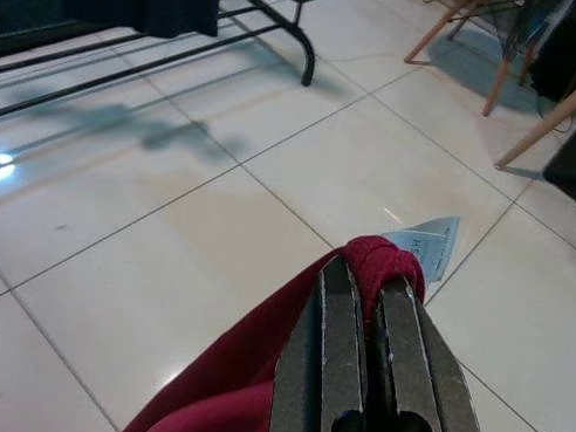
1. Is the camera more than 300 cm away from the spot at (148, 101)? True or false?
False
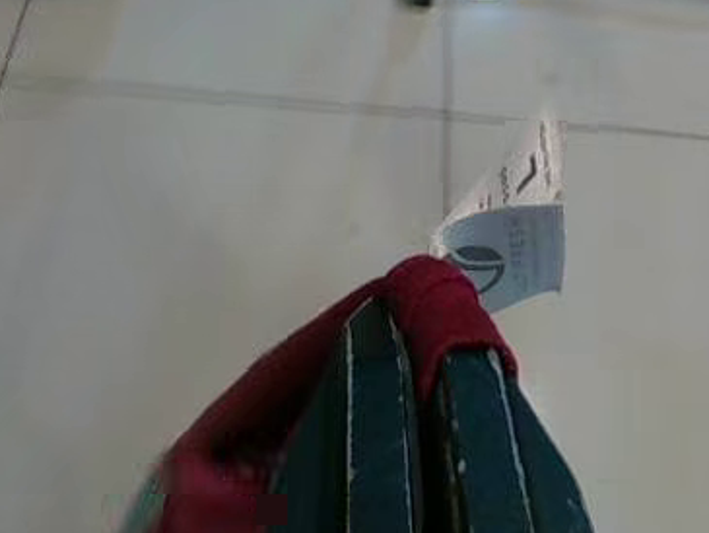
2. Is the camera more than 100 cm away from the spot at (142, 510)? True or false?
False
